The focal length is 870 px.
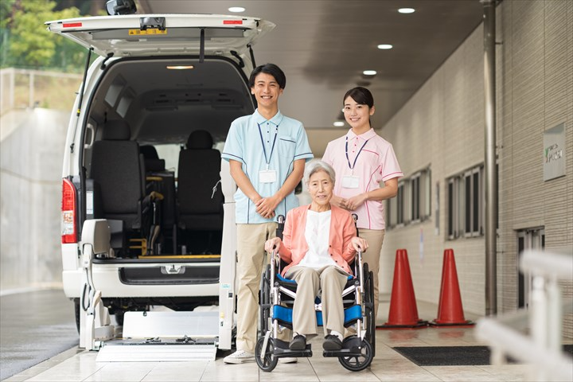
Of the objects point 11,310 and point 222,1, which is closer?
point 222,1

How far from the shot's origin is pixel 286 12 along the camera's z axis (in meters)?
9.36

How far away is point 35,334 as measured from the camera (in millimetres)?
7355

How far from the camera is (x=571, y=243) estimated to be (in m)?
6.59

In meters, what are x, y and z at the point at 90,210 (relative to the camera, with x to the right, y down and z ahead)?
(-1.25, 0.12, 5.58)

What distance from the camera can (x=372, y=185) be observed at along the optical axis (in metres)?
4.92

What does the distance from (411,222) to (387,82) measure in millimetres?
2759

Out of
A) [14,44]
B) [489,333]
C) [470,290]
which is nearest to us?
[489,333]

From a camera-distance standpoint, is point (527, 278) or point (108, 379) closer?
point (108, 379)

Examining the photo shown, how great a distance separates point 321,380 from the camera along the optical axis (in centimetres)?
409

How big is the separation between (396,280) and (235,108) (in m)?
2.16

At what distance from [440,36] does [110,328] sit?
624 cm

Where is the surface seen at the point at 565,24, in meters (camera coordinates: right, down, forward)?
(2.18, -1.30, 6.82)

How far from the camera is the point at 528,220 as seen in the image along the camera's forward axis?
7.82m

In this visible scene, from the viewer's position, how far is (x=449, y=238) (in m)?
11.4

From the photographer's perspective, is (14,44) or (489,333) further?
(14,44)

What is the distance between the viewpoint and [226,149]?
4930mm

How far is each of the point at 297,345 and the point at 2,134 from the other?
16176mm

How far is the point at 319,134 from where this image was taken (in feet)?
63.3

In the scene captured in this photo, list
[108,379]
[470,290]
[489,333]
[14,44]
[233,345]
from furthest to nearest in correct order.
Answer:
[14,44], [470,290], [233,345], [108,379], [489,333]

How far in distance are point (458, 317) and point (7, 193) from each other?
520 inches

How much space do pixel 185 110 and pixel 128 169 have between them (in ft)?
4.45

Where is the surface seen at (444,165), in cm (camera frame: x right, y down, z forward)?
(214, -35, 1181)
